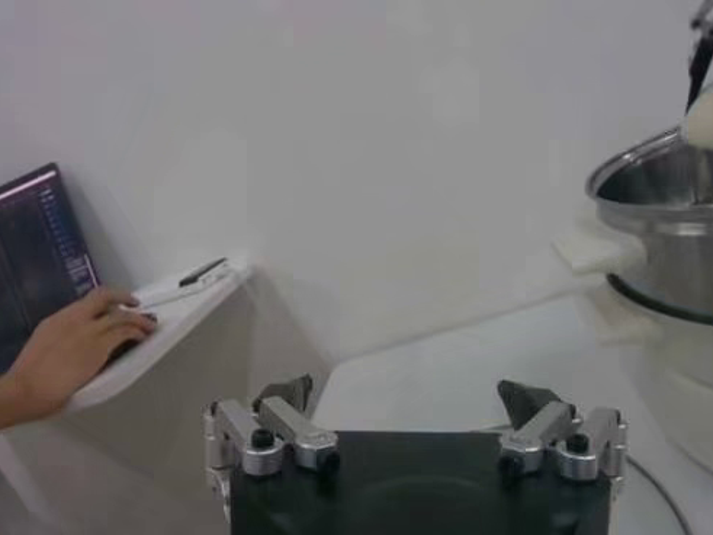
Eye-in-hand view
(1) the depth at the laptop near 0,260? Roughly is fine.
Solution: about 80 centimetres
(2) Please tell me whether the spot at 381,44 or the spot at 100,121 is farther from the camera.
Solution: the spot at 100,121
(3) How far off is the spot at 124,217 from whoever took this picture? Roughly is fine.
Solution: about 78 centimetres
(4) Report the depth value at the spot at 479,352. Roughly is fine.
Solution: about 64 centimetres
(5) Where along the depth axis is the spot at 368,255, counting from the camera? Roughly is fine.
Solution: about 72 centimetres
(6) What distance separates the spot at 218,55 from the camera? Roughly is fine.
Solution: about 67 centimetres
